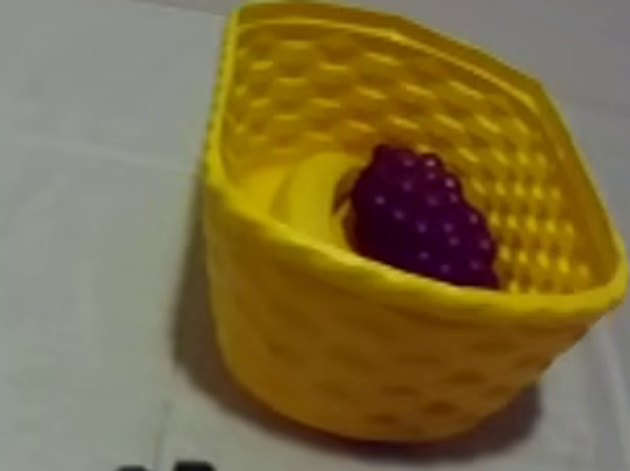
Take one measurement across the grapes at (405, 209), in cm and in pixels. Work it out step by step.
Actual size ~ 7.5 cm
Endpoints: (349, 194), (488, 231)
Size in pixels = sqrt((488 - 349)**2 + (231 - 194)**2) = 144 px
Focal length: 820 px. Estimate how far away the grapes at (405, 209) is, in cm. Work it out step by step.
Depth = focal length * actual size / size in pixels = 820 * 7.5 / 144 = 42.7 cm
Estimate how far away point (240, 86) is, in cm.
39.4
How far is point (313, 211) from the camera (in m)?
0.41
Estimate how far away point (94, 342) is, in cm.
36.1
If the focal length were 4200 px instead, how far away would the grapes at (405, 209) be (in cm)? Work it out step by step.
Depth = focal length * actual size / size in pixels = 4200 * 7.5 / 144 = 218.8 cm
